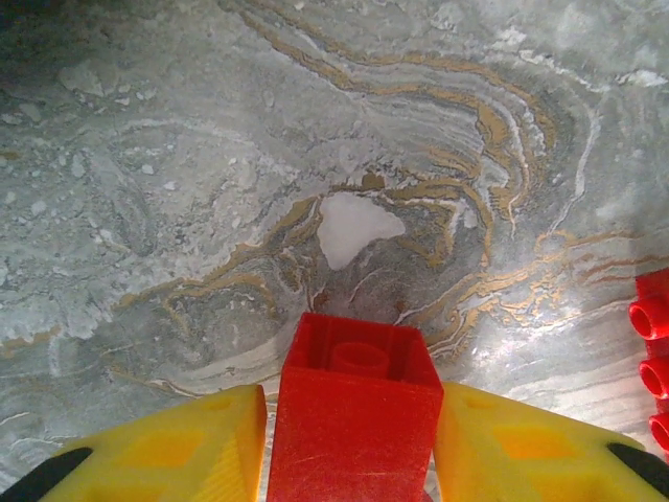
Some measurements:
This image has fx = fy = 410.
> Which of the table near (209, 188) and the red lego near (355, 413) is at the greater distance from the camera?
The table is the farther one.
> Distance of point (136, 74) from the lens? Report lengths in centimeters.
Depth: 10 centimeters.
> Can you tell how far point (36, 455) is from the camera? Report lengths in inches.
I'd say 5 inches.
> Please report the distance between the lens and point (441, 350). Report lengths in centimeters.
11 centimeters from the camera.
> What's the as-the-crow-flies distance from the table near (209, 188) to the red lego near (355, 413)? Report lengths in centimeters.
Close to 6 centimeters.
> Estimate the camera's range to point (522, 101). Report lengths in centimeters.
Maybe 10 centimeters.
